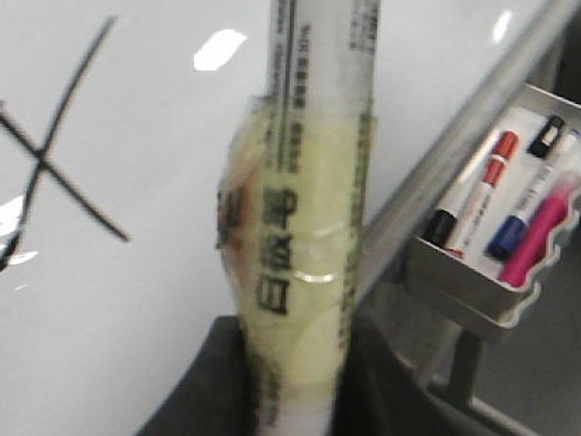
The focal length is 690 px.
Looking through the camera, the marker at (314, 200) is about 3.5 in away.
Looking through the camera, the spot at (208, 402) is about 3.4 in away.
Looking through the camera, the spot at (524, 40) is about 13.3 in away.
